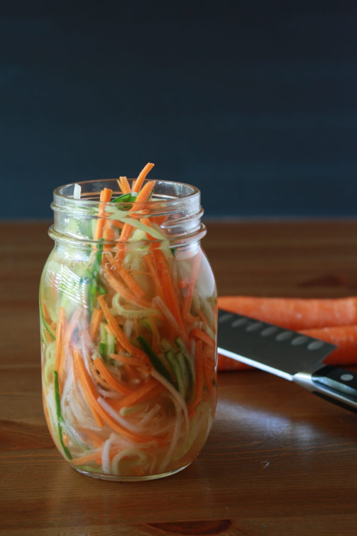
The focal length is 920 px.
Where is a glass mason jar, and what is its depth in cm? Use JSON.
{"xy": [127, 332], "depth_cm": 40.3}
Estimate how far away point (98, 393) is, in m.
0.410
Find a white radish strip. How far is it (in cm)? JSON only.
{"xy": [174, 436], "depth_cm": 41.7}
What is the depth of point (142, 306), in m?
0.404
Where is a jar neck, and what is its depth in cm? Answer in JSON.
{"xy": [151, 214], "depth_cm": 40.3}
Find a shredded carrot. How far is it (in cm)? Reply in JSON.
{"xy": [98, 407], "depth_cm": 41.1}
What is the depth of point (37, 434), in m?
0.465
